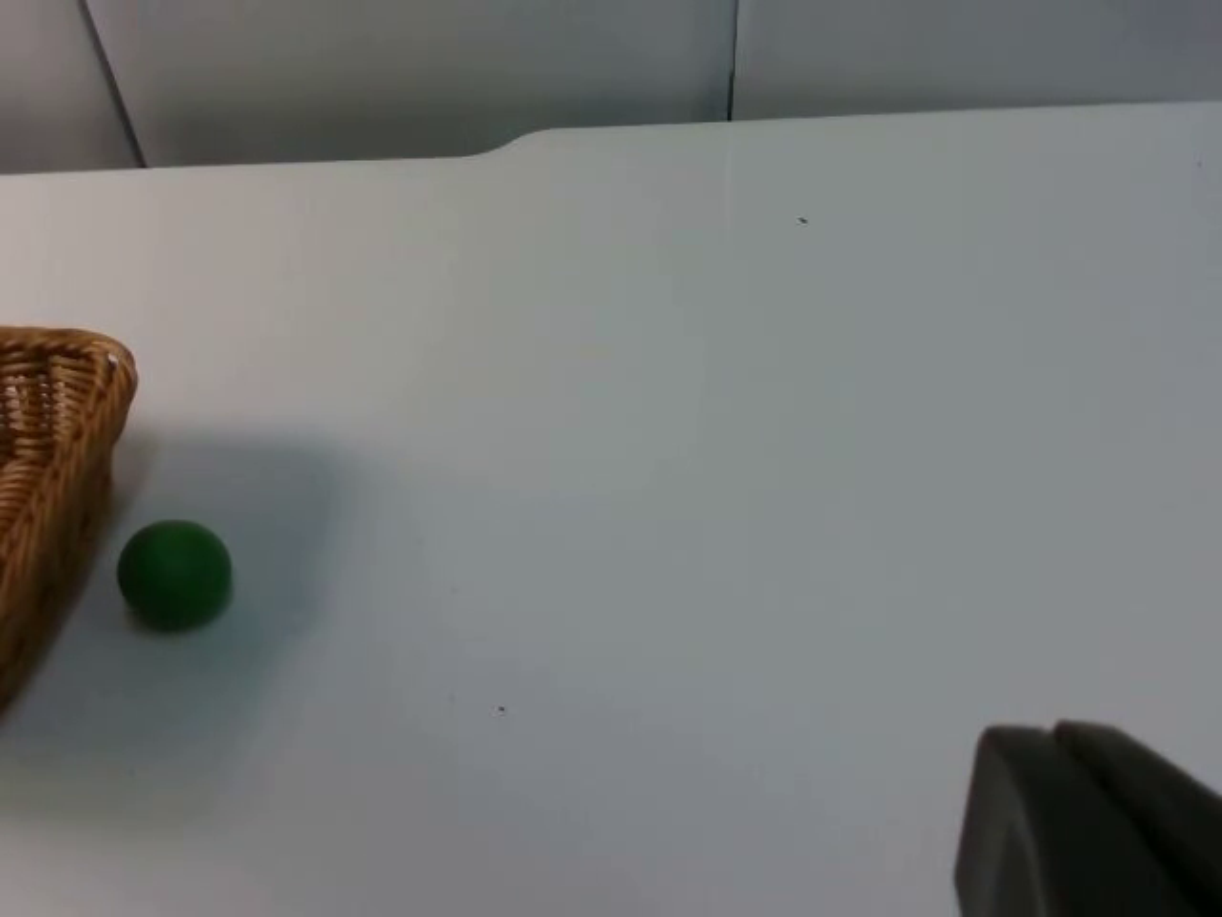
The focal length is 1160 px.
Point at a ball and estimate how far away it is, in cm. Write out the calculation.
Pixel: (174, 575)
Edge pixels: (174, 520), (174, 633)
Apparent size = 633 - 520 = 113 px
Physical size ~ 4.7 cm
Depth = focal length * physical size / apparent size = 1160 * 4.7 / 113 = 48.2 cm
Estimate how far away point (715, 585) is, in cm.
49.9
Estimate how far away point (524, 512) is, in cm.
53.3
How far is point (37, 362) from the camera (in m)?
0.519
